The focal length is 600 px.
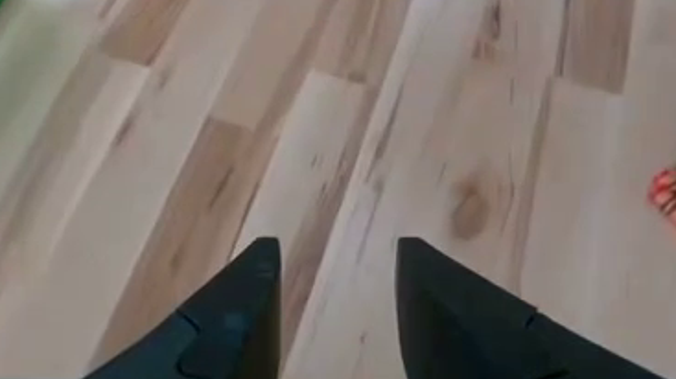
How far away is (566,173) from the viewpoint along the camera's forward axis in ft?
1.090

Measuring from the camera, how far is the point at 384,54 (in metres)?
0.357

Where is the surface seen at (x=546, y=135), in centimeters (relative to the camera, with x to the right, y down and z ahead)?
(11.5, -3.1, 34.1)

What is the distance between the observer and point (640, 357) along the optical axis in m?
0.296

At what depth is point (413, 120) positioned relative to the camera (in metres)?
0.340

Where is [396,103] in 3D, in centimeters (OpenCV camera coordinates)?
(3.3, -4.9, 34.4)

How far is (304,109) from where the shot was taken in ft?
1.110

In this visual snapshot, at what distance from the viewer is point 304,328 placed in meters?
0.291

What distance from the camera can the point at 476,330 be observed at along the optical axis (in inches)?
2.85

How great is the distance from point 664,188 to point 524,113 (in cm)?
8.1

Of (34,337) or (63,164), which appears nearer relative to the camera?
(34,337)

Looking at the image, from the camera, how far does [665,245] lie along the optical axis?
0.320 m

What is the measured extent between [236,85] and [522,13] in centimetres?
18.2

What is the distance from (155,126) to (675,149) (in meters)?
0.289

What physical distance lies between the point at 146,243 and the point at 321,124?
11.5 centimetres

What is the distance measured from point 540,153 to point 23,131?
0.949 ft

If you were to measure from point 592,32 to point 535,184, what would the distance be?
4.49 inches

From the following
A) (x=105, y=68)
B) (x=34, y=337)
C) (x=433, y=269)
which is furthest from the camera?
(x=105, y=68)

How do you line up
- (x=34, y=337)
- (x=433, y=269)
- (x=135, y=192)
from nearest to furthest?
(x=433, y=269) → (x=34, y=337) → (x=135, y=192)

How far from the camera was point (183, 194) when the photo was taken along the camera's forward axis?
0.314m

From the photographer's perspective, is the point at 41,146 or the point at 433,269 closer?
the point at 433,269

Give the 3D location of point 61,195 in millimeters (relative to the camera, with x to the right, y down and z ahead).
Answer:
(-148, 4, 309)

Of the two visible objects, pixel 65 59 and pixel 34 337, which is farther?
pixel 65 59
